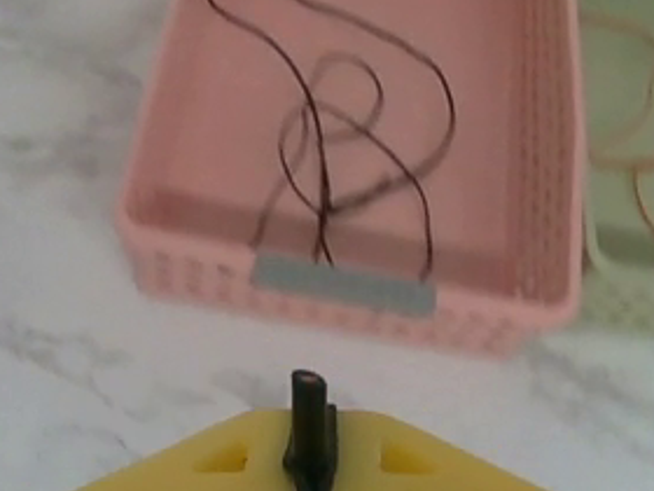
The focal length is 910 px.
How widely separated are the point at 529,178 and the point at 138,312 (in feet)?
0.719

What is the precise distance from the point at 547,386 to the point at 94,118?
0.939 feet

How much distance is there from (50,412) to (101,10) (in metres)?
0.250

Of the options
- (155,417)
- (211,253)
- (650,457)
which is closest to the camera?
(211,253)

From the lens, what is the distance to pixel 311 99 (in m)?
0.518

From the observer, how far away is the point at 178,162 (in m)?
0.499

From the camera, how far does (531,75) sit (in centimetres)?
52.9

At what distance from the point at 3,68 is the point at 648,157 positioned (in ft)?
1.266

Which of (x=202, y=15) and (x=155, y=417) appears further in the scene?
(x=202, y=15)

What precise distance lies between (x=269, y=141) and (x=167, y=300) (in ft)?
0.366

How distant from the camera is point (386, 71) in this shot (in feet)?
1.809

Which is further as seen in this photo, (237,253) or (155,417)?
(155,417)

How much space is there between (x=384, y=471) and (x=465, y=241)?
42.9cm

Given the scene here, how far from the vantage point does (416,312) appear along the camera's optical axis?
0.400 m

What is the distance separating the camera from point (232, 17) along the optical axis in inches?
21.68

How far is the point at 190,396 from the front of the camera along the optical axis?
0.445 m

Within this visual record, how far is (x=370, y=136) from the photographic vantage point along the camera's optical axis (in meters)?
0.526

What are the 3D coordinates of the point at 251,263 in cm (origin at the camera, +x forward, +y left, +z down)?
(39.1, 3.3, 0.7)

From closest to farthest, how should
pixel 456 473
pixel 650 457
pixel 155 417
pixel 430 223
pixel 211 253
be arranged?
pixel 456 473 < pixel 211 253 < pixel 155 417 < pixel 650 457 < pixel 430 223

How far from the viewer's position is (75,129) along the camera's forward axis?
504mm

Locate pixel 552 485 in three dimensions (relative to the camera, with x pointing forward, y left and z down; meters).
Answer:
(0.454, -0.110, 0.116)

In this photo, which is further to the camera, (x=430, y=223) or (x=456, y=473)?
(x=430, y=223)

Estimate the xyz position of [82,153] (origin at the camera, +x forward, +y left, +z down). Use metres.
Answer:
(0.497, 0.134, -0.051)
